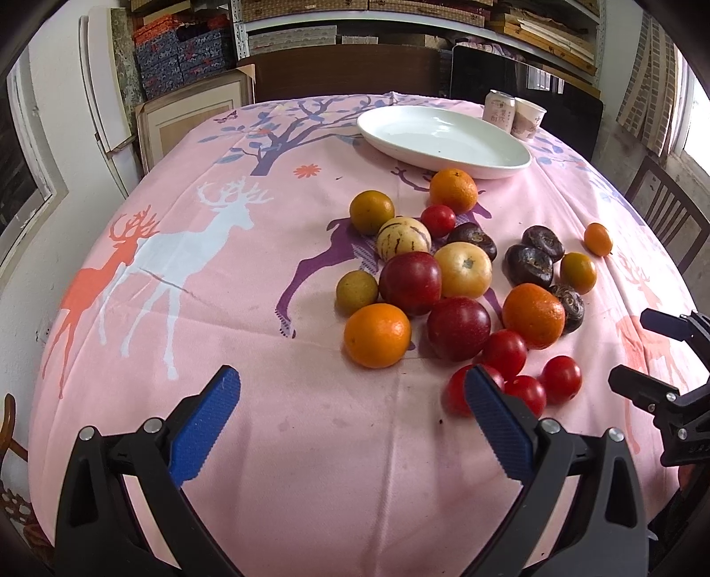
- camera depth of the spot at pixel (x=211, y=423): 8.0 centimetres
- the spot at pixel (x=386, y=381) depth value: 15.1 centimetres
- camera-to-spot at pixel (x=306, y=291) distance: 19.2 centimetres
- depth of the spot at pixel (x=299, y=198): 26.4 centimetres
- the spot at pixel (x=217, y=172) to the spot at pixel (x=306, y=291) straight line: 25.0 centimetres
